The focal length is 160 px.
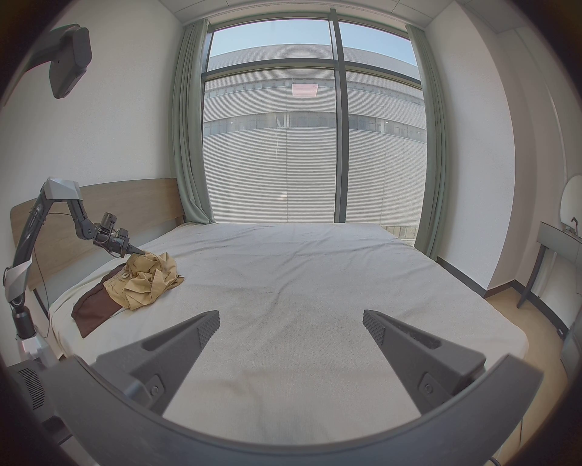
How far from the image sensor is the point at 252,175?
1.483m

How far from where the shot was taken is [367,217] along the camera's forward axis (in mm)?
1483

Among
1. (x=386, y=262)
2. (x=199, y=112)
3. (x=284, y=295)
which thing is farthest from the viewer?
(x=199, y=112)

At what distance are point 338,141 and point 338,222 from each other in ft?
2.550

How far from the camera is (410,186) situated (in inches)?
53.51

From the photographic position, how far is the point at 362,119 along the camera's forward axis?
121.8 cm

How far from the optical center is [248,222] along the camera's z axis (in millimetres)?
1593

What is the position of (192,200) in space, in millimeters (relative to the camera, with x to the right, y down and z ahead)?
(-942, -308, 1341)

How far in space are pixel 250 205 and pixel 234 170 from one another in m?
0.395

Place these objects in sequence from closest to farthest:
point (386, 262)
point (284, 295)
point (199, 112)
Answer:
point (284, 295) < point (386, 262) < point (199, 112)

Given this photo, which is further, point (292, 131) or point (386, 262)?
point (292, 131)

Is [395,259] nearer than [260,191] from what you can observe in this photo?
Yes

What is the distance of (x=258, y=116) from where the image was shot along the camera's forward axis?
1317 millimetres

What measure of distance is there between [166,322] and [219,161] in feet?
4.935

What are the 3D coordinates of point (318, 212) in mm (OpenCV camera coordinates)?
(283, -207, 1579)

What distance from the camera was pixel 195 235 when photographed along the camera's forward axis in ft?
3.622

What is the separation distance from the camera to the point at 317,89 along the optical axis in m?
1.222

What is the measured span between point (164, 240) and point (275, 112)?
4.936 feet

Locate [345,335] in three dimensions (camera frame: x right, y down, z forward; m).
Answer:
(0.140, 0.261, 0.347)

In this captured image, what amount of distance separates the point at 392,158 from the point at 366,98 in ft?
2.153

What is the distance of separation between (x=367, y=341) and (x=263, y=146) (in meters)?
1.620

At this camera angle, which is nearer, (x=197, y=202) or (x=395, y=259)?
(x=395, y=259)

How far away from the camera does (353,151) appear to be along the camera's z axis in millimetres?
1309
